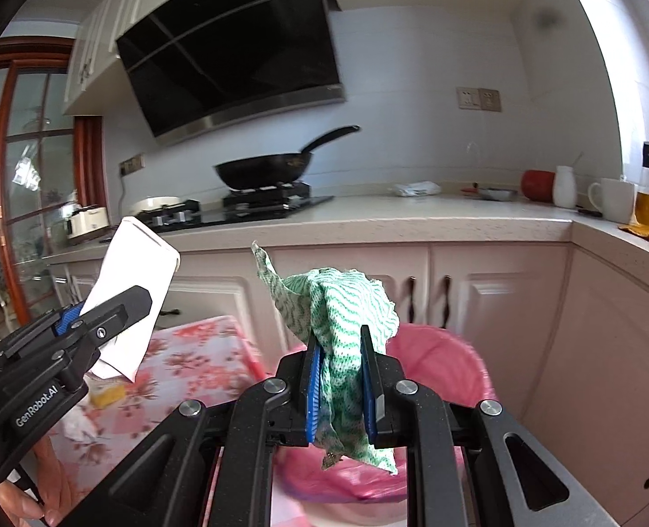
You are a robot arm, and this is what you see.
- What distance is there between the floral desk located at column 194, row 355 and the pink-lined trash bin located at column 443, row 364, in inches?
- 16.5 inches
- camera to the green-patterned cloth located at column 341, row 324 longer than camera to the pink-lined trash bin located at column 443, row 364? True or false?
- False
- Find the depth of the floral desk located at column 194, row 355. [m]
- 0.446 meters
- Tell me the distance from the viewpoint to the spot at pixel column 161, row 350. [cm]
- 46.3 centimeters
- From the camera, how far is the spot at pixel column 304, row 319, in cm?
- 12.3 centimeters
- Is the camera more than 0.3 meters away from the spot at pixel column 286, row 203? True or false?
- True
